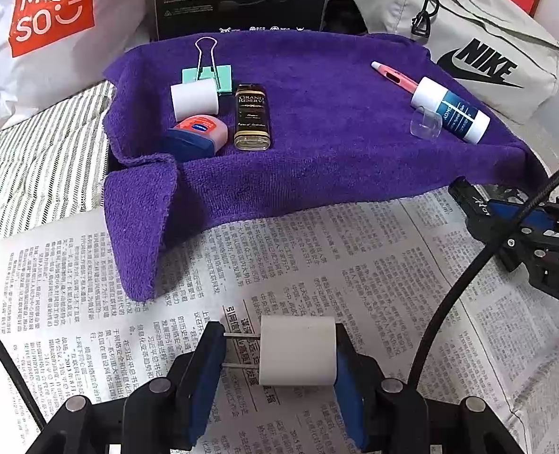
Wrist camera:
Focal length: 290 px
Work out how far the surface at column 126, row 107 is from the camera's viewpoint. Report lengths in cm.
About 16.1 cm.
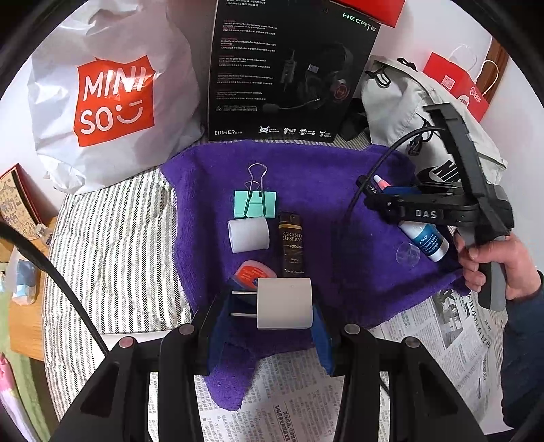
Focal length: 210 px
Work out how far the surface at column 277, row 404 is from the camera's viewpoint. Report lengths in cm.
About 12.8 cm.
